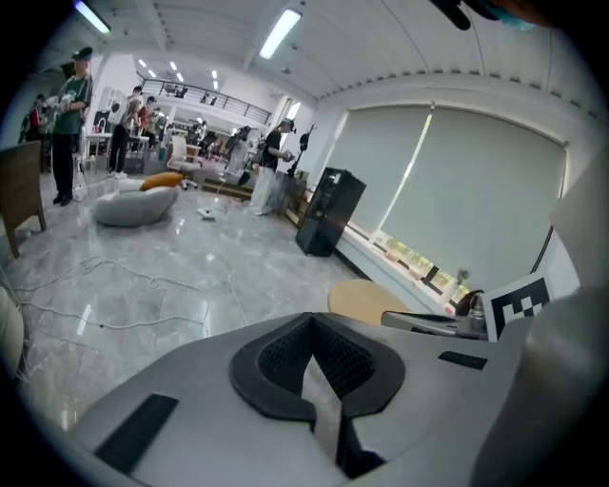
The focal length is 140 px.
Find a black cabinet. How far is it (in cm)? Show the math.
Pixel: (328, 212)
Edges: (307, 254), (348, 171)
Span in pixels = √((348 − 307)² + (254 − 171)²) = 93 px
Real span ≈ 101.7 cm
Distance = focal length × real span / span in pixels = 140 × 101.7 / 93 = 153.1 cm
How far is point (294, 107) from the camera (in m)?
4.658
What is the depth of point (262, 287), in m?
0.984
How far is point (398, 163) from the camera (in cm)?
157.1
